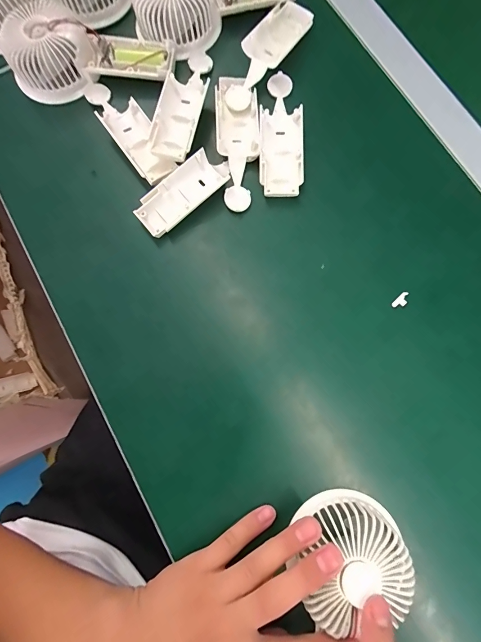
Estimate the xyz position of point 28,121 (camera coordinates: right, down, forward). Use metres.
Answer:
(-0.223, -0.210, 0.361)

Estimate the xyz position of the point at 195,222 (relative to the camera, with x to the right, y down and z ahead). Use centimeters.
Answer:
(-4.2, -9.2, 31.8)

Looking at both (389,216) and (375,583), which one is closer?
(375,583)

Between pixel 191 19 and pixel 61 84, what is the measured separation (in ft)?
0.464

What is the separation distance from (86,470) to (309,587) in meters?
0.324

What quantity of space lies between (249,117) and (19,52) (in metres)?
0.221

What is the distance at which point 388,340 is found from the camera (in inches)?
16.57

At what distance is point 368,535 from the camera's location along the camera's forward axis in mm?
230

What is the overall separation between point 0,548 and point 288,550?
0.776 feet

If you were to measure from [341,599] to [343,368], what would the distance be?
0.260 meters

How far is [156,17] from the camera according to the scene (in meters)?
0.335

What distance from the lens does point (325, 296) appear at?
1.313 feet

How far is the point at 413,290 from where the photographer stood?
0.403 meters

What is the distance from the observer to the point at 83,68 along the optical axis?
0.329 m

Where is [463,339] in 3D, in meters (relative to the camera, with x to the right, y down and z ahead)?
(0.261, 0.021, 0.393)

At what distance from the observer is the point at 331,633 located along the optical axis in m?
0.220

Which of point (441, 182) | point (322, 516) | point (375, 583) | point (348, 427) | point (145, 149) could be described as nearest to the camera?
point (375, 583)

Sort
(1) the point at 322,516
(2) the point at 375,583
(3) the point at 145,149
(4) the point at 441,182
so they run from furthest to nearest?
(4) the point at 441,182, (3) the point at 145,149, (1) the point at 322,516, (2) the point at 375,583

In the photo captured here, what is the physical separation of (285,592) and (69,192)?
474 millimetres

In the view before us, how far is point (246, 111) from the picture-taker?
1.057 feet

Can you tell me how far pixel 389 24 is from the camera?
1.260ft

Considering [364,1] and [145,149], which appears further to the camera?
[364,1]

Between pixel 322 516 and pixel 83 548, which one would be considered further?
pixel 83 548
